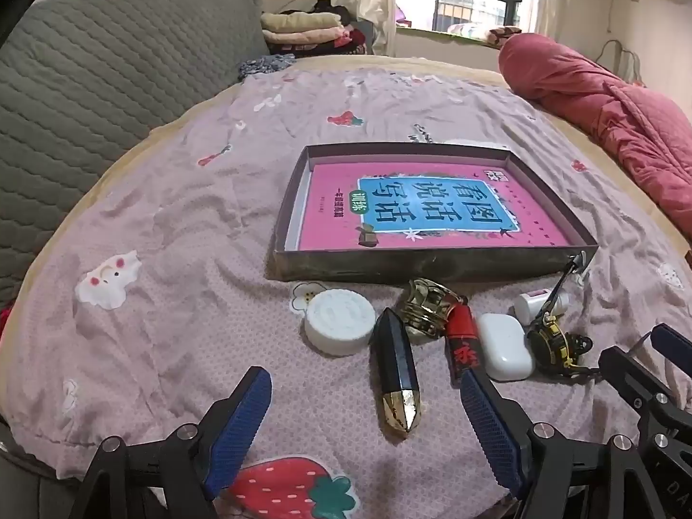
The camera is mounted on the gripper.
### If a hook dragged the small white bottle at (532, 302) horizontally until it reached the nearer side edge of the picture, would it move left or right?
right

### Is the yellow-black watch closer to the image's right edge than to its left edge?
yes

### Facing the lens head-on, would the red-and-black tube be off to your right or left?
left

### Which side, left or right, should the arm veer to deliberately nudge the small white bottle at (532, 302)?
right

### Of the two ends of the x-interval covering the red-and-black tube and the white round jar, which, left or right, is set by the white round jar?
left

